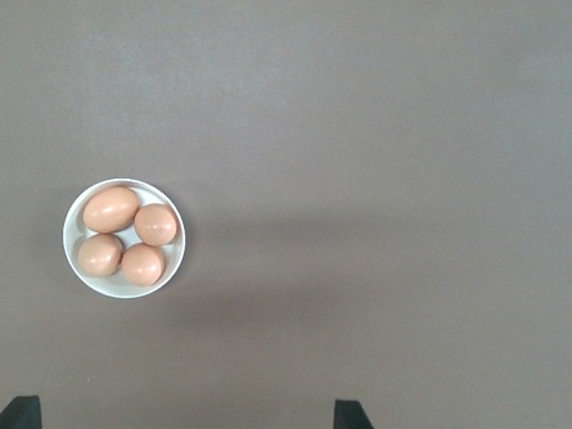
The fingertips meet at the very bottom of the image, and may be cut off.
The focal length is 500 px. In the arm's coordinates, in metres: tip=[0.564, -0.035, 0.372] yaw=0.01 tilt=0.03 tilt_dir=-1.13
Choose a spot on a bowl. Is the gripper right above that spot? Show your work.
Bowl: at (115, 285)
Spot straight below the gripper: (207, 235)
Gap right in the picture ~ -0.093 m
Gap up in the picture ~ -0.043 m
Picture right, in the arm's axes = (cos(yaw), sin(yaw)) = (cos(0.01), sin(0.01)) = (1.000, 0.010)
Picture up, in the arm's axes = (-sin(yaw), cos(yaw)) = (-0.010, 1.000)
Move = gap right * picture right + gap up * picture up = -0.093 * (1.000, 0.010) + (-0.043) * (-0.010, 1.000) = (-0.093, -0.044) m
Target = tip + move = (0.564, -0.035) + (-0.093, -0.044) = (0.471, -0.079) m
Distance to move = sqrt((-0.093)**2 + (-0.044)**2) = 0.103 m
Lined up (within 0.02 m)? 0.103 >= 0.02, so no
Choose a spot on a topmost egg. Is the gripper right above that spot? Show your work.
Topmost egg: at (109, 212)
Spot straight below the gripper: (207, 235)
Gap right in the picture ~ -0.095 m
Gap up in the picture ~ 0.031 m
Picture right, in the arm's axes = (cos(yaw), sin(yaw)) = (cos(0.01), sin(0.01)) = (1.000, 0.010)
Picture up, in the arm's axes = (-sin(yaw), cos(yaw)) = (-0.010, 1.000)
Move = gap right * picture right + gap up * picture up = -0.095 * (1.000, 0.010) + 0.031 * (-0.010, 1.000) = (-0.095, 0.030) m
Target = tip + move = (0.564, -0.035) + (-0.095, 0.030) = (0.469, -0.005) m
Distance to move = sqrt((-0.095)**2 + 0.030**2) = 0.100 m
Lined up (within 0.02 m)? 0.100 >= 0.02, so no
